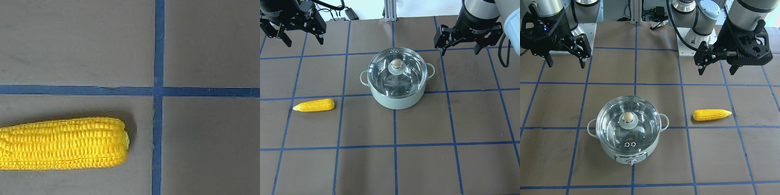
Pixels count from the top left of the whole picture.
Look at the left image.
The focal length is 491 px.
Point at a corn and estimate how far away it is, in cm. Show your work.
Pixel: (40, 144)
Edge pixels: (36, 122), (39, 170)
Size in pixels = √((39 − 36)² + (170 − 122)²) = 48 px
True size ≈ 4.8 cm
Depth = focal length × true size / size in pixels = 491 × 4.8 / 48 = 49.1 cm
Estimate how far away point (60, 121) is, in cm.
49.6
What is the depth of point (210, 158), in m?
0.53
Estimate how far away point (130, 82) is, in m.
0.52
